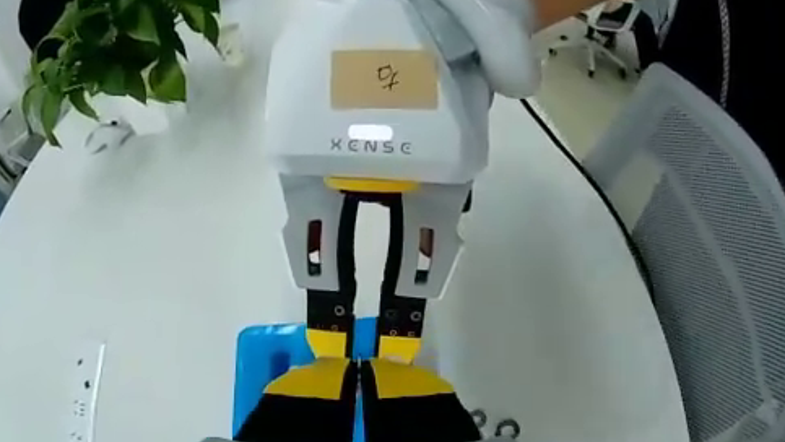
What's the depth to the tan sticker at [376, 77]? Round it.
Around 8 centimeters.
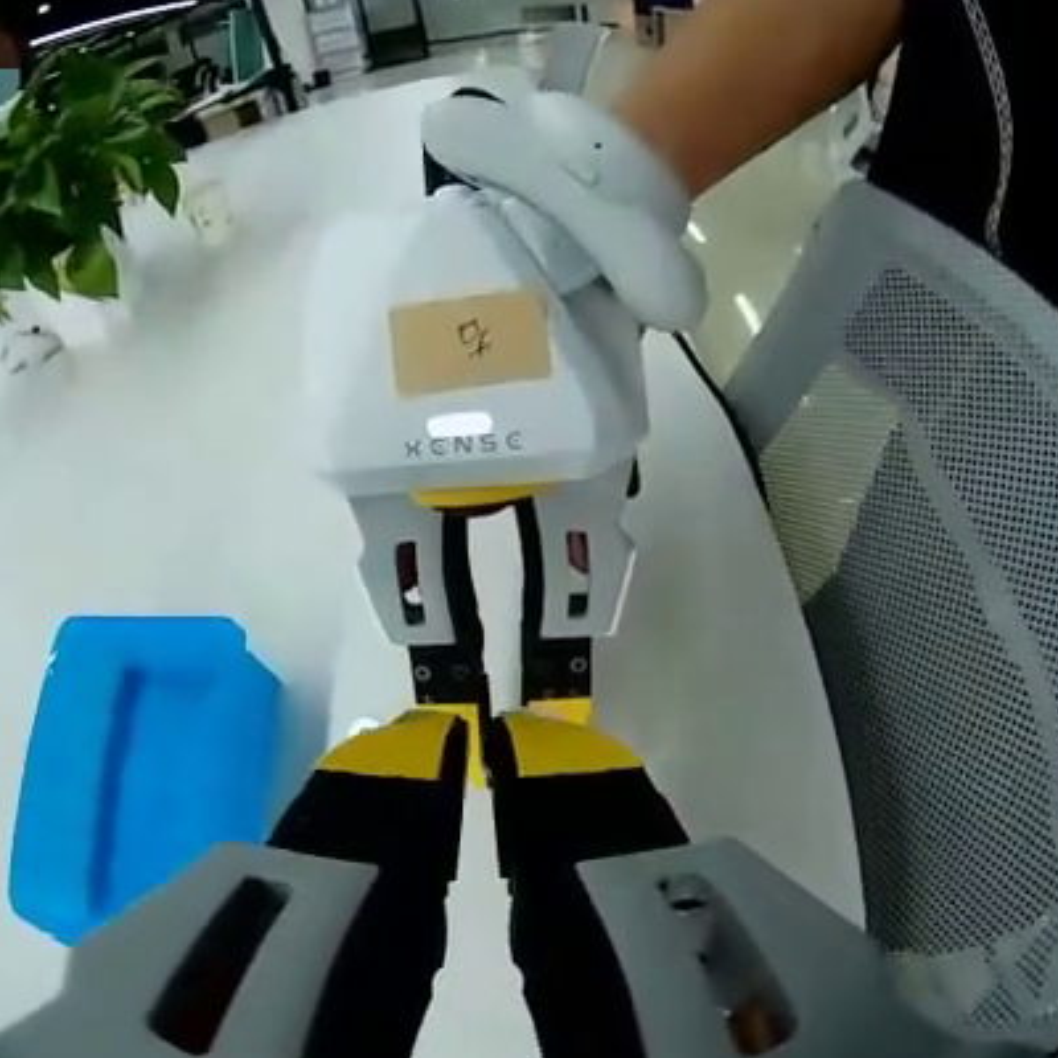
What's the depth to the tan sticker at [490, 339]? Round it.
Around 9 centimeters.
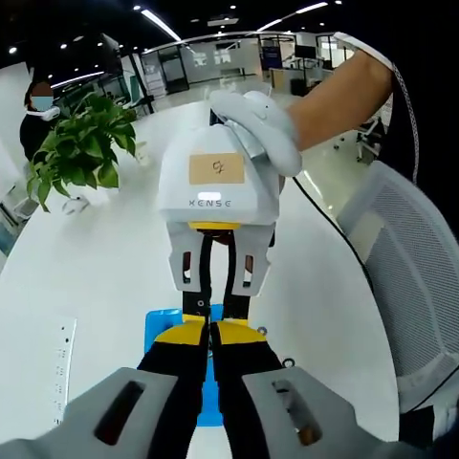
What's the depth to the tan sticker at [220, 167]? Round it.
Around 9 centimeters.
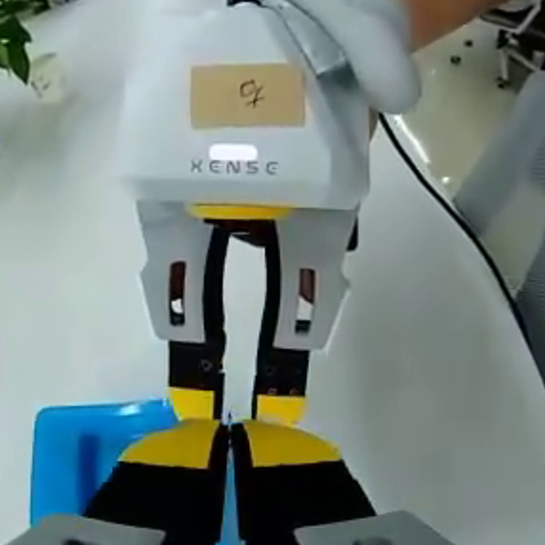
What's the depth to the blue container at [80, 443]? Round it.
Around 26 centimeters.
